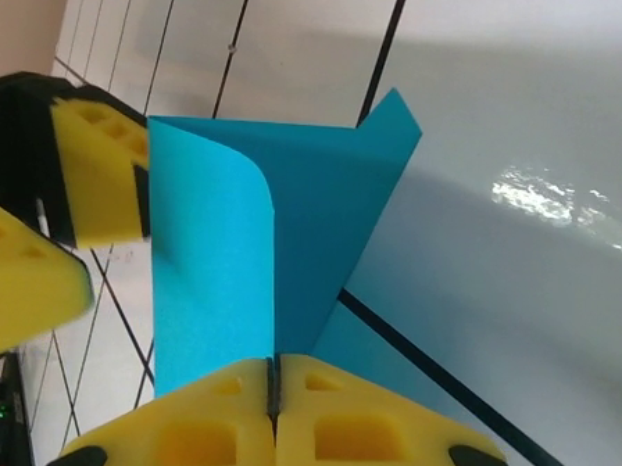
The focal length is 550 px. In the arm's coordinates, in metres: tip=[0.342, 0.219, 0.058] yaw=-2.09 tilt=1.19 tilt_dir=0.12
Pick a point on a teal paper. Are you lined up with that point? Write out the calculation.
Teal paper: pixel (222, 196)
Going straight down, the gripper lands at: (461, 390)
Gap right in the picture: about -0.021 m
Gap up in the picture: about 0.042 m
Picture right, in the arm's axes = (cos(yaw), sin(yaw)) = (cos(-2.09), sin(-2.09)) = (-0.496, -0.868)
Picture up, in the arm's axes = (-sin(yaw), cos(yaw)) = (0.868, -0.496)
Move = gap right * picture right + gap up * picture up = -0.021 * (-0.496, -0.868) + 0.042 * (0.868, -0.496) = (0.047, -0.003) m
Goal = tip + move = (0.342, 0.219) + (0.047, -0.003) = (0.389, 0.216) m
Distance to move = sqrt(0.047^2 + (-0.003)^2) = 0.047 m
Lined up (within 0.02 m)? 0.047 >= 0.02, so no
